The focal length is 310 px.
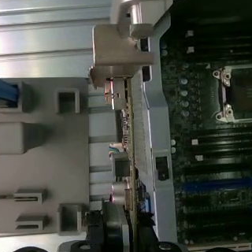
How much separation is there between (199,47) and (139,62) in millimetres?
292

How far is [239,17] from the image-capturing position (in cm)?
40.3

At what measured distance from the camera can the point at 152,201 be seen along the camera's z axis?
0.27m

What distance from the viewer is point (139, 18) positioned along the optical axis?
258 millimetres

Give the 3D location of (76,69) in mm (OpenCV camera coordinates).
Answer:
(-67, -76, 416)

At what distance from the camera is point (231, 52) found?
1.356ft

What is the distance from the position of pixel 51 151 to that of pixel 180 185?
17.6 cm

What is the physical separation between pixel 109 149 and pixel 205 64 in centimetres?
16.8

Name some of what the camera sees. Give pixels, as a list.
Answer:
- gpu (122, 144)

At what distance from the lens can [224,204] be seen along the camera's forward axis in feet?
1.36

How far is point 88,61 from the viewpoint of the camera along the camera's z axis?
417mm

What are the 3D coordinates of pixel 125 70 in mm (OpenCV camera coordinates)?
(0, -25, 141)

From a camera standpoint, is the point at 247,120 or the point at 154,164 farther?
the point at 247,120

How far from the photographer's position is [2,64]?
0.41 m

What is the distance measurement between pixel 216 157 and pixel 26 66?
280mm

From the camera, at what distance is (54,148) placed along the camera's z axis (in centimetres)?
40.8

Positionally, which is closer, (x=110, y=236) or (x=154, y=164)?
(x=110, y=236)

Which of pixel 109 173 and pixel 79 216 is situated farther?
pixel 109 173
